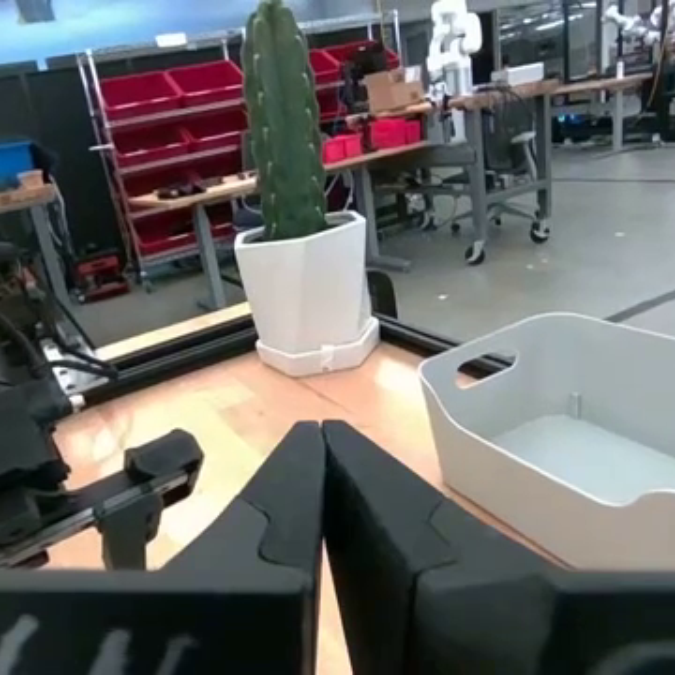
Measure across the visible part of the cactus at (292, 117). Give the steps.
True size ≈ 6.4 cm
Edge pixels: (249, 123), (318, 114)
Size in pixels = sqrt((318 - 249)^2 + (123 - 114)^2) = 70 px
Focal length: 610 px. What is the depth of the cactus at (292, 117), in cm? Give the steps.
Distance = focal length * true size / size in pixels = 610 * 6.4 / 70 = 55.8 cm
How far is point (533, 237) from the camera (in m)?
3.832
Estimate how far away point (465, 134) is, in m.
3.493
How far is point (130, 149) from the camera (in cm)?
368.5
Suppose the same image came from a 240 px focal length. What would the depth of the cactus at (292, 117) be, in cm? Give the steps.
Distance = focal length * true size / size in pixels = 240 * 6.4 / 70 = 21.9 cm
